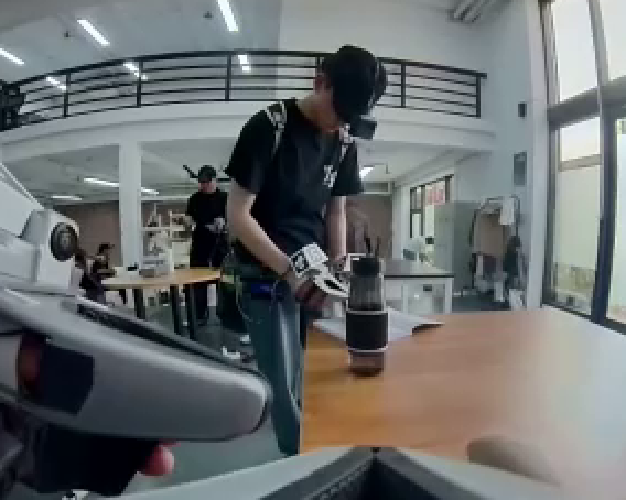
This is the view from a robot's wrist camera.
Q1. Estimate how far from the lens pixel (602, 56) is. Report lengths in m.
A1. approx. 2.513 metres

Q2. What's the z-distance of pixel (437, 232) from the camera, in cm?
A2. approx. 504.7 centimetres

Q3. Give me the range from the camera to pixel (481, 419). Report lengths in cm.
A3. approx. 45.4 centimetres

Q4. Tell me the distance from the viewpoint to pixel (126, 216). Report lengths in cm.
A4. approx. 441.4 centimetres

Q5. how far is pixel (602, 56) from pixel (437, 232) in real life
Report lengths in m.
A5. approx. 3.334 metres

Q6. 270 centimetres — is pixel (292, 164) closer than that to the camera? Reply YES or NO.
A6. YES

